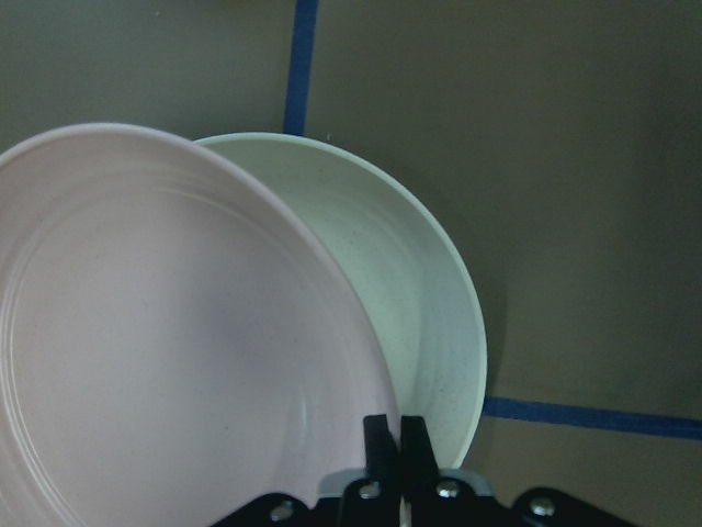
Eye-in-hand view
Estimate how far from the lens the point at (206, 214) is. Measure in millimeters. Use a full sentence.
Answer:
In camera coordinates, the point at (206, 214) has a depth of 168 millimeters.
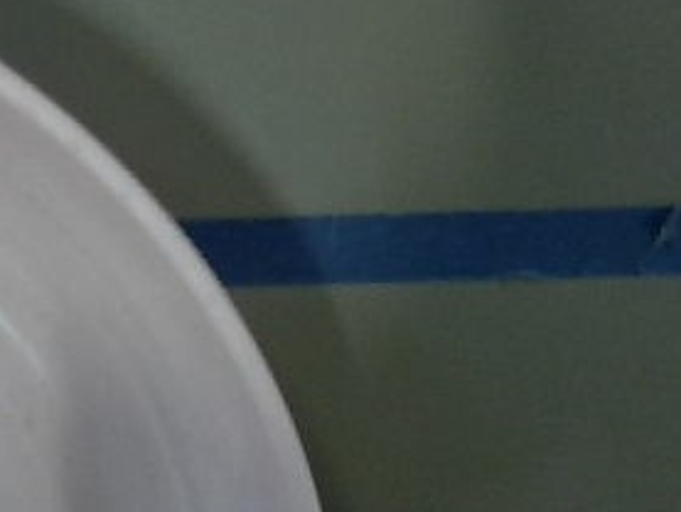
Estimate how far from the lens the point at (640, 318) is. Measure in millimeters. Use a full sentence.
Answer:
In camera coordinates, the point at (640, 318) has a depth of 169 millimeters.
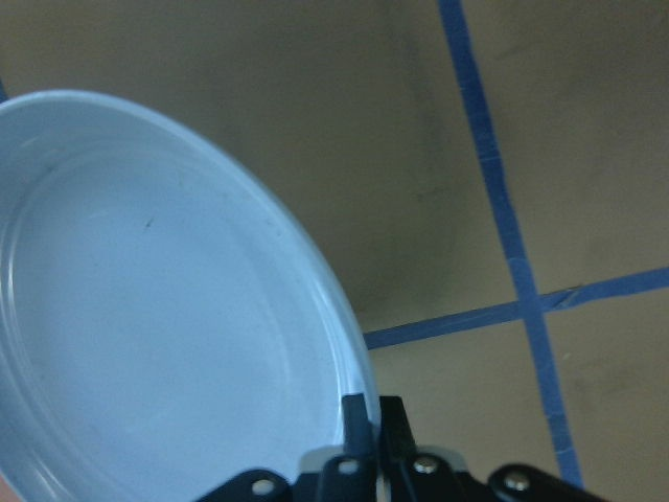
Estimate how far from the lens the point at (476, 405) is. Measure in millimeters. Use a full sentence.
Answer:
In camera coordinates, the point at (476, 405) has a depth of 263 millimeters.
